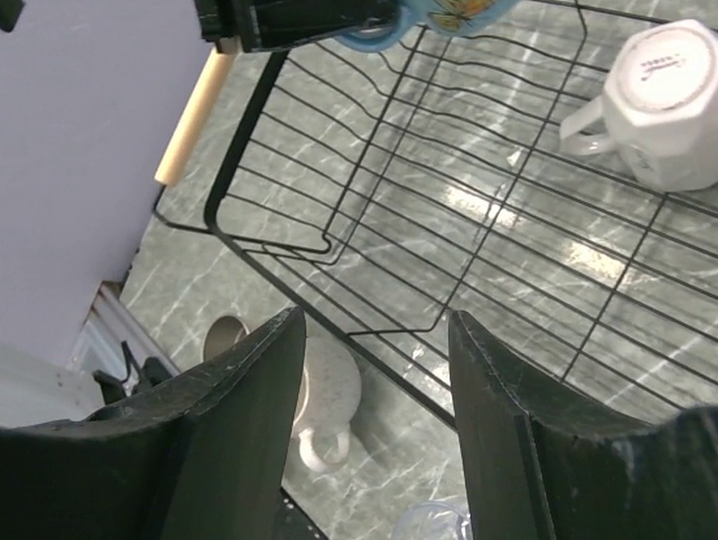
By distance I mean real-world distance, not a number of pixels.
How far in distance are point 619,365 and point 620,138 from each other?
179 millimetres

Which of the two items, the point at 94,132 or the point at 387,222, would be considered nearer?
the point at 387,222

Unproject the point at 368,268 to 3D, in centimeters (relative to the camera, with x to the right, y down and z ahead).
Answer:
(1.0, -0.2, 54.2)

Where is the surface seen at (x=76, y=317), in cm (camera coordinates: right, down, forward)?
(-45.7, 7.7, 85.5)

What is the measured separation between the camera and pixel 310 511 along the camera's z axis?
541 mm

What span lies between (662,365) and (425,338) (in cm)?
20.4

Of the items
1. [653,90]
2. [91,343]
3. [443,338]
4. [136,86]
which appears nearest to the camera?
[653,90]

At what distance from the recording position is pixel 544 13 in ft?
1.52

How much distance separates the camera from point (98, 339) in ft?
2.74

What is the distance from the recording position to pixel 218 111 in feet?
2.45

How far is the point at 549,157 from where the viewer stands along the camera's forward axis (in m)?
0.44

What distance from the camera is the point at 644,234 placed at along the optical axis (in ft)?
1.21

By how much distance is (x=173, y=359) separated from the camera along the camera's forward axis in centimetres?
71.9

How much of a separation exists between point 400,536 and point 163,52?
0.70 m

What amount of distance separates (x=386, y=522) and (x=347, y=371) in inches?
5.79

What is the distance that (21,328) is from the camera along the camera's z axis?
2.638 feet

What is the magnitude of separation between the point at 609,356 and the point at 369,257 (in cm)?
25.2

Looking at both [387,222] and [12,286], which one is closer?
[387,222]

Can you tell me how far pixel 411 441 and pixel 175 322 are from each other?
15.80 inches

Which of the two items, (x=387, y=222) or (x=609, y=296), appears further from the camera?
(x=387, y=222)

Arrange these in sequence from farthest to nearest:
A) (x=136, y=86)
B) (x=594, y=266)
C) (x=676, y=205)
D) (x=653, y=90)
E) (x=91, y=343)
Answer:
(x=91, y=343) > (x=136, y=86) > (x=594, y=266) > (x=676, y=205) > (x=653, y=90)

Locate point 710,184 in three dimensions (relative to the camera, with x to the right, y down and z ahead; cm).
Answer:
(24.5, -5.9, 33.7)

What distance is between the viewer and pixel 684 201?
1.210 ft
